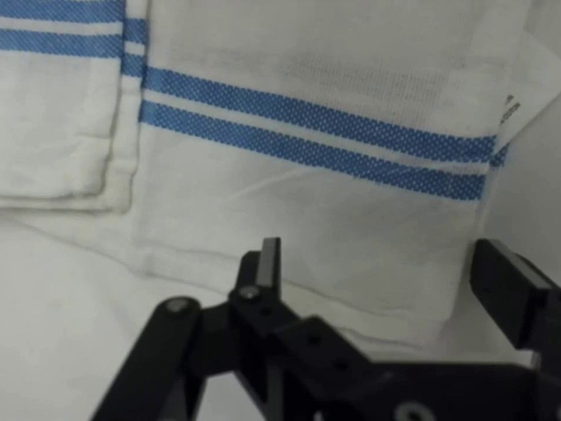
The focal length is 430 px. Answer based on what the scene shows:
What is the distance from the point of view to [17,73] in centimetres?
20.5

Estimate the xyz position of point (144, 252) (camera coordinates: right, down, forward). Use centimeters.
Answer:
(-6.4, 2.0, 20.4)

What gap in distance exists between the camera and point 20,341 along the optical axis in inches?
9.26

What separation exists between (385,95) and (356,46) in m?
0.022

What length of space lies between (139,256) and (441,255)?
0.136m

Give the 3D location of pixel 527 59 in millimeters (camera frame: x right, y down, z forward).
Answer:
(89, -54, 151)

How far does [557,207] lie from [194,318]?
0.446 ft

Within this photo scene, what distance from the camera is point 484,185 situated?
161 mm

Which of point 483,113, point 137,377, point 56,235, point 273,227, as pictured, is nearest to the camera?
point 137,377

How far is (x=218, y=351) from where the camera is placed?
11.3 centimetres

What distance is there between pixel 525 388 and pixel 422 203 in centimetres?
9.0

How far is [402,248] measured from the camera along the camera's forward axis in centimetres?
17.3

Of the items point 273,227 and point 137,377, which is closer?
point 137,377

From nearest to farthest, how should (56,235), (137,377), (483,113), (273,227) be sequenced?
(137,377) < (483,113) < (273,227) < (56,235)

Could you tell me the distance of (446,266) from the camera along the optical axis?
169 millimetres

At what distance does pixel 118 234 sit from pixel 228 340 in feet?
0.378

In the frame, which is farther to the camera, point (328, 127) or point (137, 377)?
point (328, 127)

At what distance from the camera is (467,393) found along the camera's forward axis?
0.282 feet

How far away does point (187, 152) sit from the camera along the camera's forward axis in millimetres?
191

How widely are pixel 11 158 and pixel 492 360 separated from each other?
0.755ft

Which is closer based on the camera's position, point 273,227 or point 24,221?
point 273,227

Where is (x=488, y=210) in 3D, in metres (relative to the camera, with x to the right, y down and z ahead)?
(0.080, 0.000, 0.162)

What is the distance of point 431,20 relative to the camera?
0.516 ft
